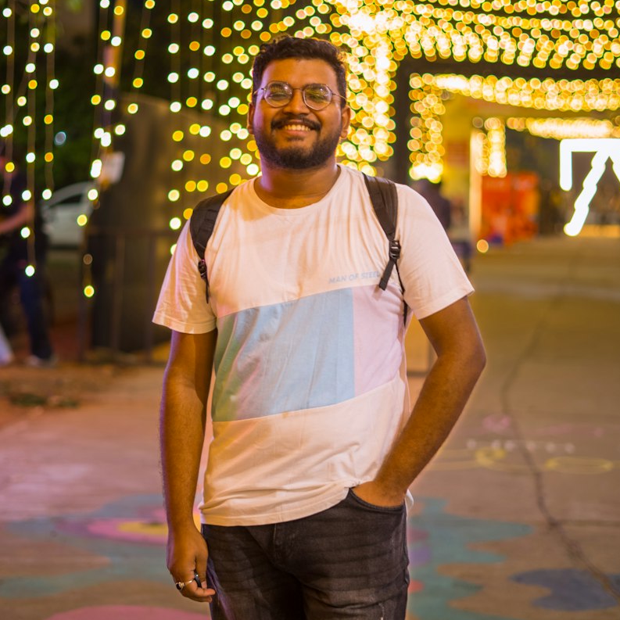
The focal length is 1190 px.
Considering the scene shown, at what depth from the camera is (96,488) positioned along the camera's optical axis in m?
6.40

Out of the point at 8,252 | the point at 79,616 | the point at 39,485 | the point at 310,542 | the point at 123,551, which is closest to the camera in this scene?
the point at 310,542

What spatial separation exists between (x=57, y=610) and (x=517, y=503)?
2.74 metres

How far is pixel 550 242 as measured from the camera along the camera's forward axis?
148 ft

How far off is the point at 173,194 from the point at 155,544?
6.74 metres

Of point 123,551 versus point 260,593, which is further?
point 123,551

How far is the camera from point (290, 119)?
2.65 m

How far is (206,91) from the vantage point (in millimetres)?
26764

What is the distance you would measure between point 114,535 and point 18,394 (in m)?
3.64

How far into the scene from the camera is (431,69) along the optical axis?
13.6 m

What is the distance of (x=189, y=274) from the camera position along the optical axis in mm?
2735

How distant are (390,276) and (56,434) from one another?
217 inches

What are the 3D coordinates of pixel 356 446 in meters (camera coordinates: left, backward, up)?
(-0.10, -2.55, -0.29)

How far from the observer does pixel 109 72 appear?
10.1 metres

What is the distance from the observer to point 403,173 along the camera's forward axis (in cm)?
1487

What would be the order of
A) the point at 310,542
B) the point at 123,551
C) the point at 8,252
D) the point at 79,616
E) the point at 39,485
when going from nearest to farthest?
1. the point at 310,542
2. the point at 79,616
3. the point at 123,551
4. the point at 39,485
5. the point at 8,252

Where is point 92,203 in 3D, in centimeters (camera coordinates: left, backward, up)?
(199, -1083, 97)

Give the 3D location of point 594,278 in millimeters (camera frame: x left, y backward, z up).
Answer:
(-5619, -23669, 619)

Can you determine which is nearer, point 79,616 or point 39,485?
point 79,616

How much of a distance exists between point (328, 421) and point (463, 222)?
87.5 feet

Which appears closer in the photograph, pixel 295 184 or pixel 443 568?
pixel 295 184

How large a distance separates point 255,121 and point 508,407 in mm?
6724

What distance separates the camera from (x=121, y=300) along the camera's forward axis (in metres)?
11.0
